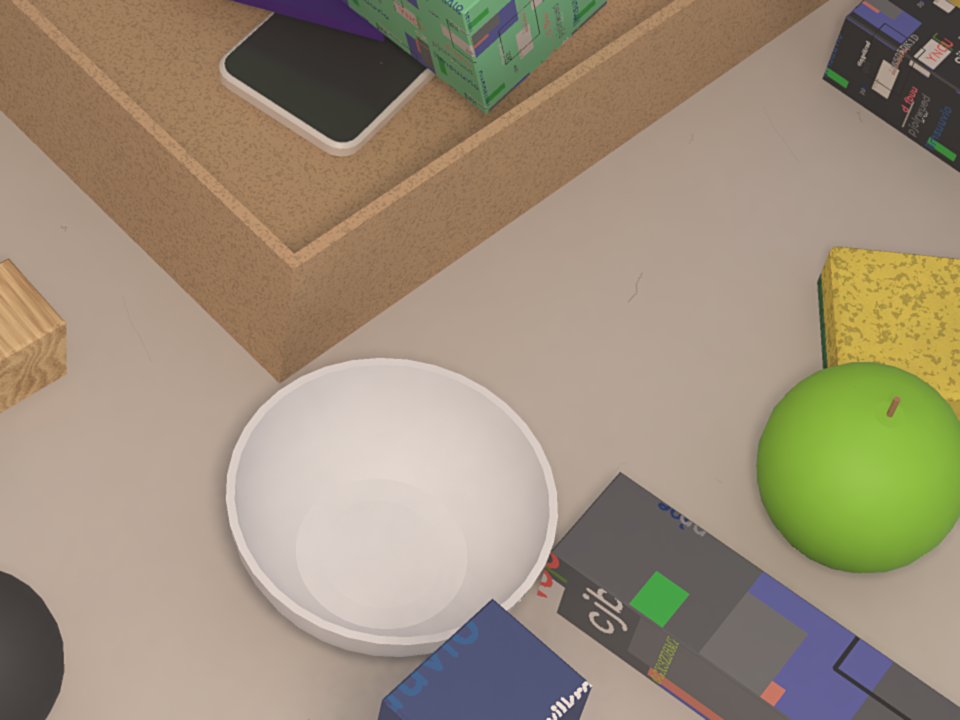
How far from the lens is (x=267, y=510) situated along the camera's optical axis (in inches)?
34.88

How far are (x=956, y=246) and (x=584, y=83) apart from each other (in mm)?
184

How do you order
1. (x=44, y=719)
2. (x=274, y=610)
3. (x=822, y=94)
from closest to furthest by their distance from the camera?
1. (x=44, y=719)
2. (x=274, y=610)
3. (x=822, y=94)

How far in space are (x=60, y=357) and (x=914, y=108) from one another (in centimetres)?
38.3

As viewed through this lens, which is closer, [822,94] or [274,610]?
[274,610]

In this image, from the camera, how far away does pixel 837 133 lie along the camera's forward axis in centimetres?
104.9

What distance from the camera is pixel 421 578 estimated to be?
893 millimetres

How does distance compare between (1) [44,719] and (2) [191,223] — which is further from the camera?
(2) [191,223]

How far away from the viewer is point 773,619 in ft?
2.839

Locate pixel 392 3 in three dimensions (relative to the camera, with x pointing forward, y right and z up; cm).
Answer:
(96.3, -3.5, 14.2)

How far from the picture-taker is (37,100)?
3.156 feet

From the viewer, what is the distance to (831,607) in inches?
35.98

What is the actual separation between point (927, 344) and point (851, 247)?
7.1cm

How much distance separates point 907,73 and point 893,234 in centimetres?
7.0

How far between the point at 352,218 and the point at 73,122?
0.432 feet

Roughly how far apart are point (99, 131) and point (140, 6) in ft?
0.381

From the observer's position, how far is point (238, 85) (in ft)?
3.300

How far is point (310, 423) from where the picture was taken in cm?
89.9

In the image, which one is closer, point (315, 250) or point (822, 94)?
point (315, 250)

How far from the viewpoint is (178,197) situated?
914 mm

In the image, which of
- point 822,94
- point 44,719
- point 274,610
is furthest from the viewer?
point 822,94

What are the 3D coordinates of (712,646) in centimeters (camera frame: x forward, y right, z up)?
(85.6, 8.2, -10.1)

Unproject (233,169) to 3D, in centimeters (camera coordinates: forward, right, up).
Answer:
(99.0, -10.1, 7.8)
